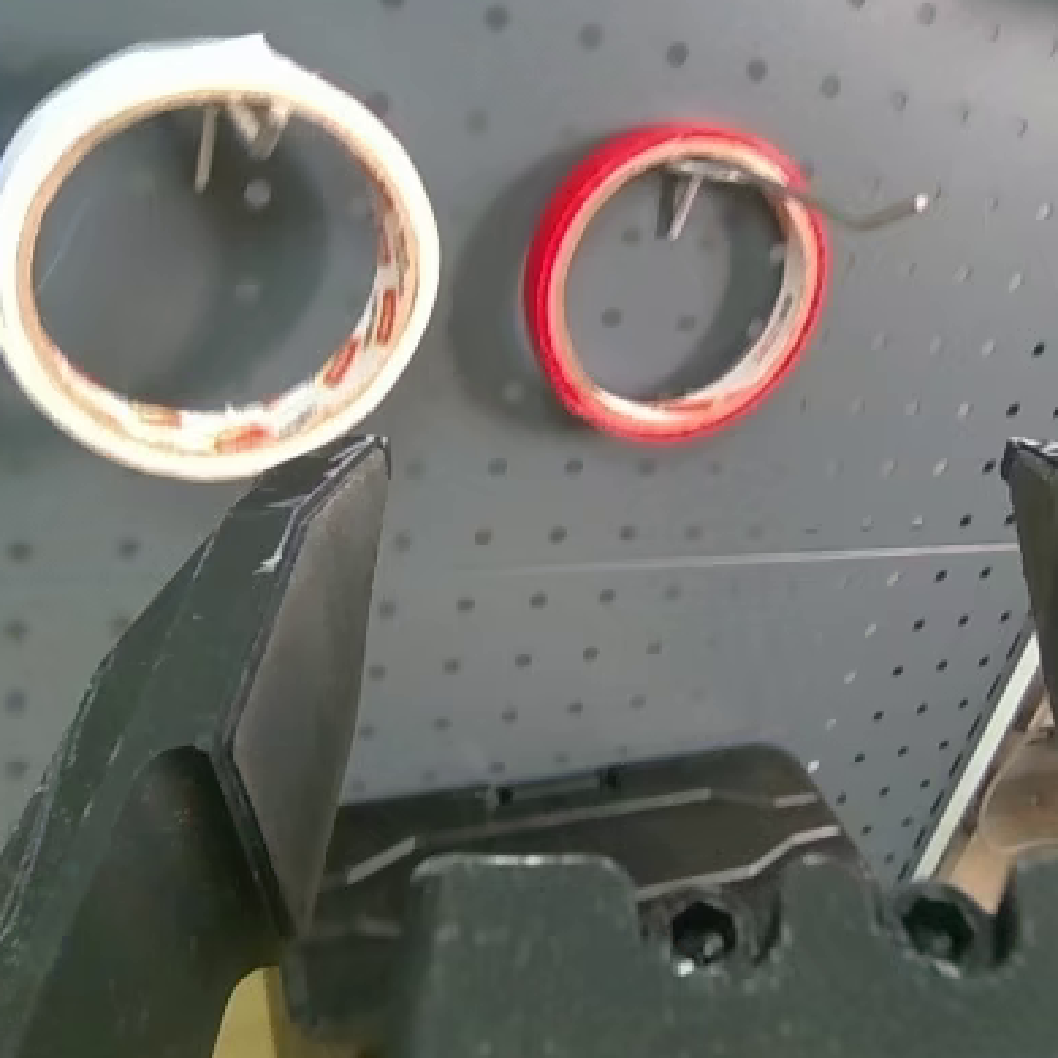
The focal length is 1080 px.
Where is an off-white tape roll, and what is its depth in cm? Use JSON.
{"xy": [142, 82], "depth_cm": 20.1}
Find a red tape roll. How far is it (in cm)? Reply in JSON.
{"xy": [684, 416], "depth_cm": 31.5}
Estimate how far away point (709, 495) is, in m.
0.35
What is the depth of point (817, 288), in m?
0.32
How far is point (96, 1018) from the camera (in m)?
0.07
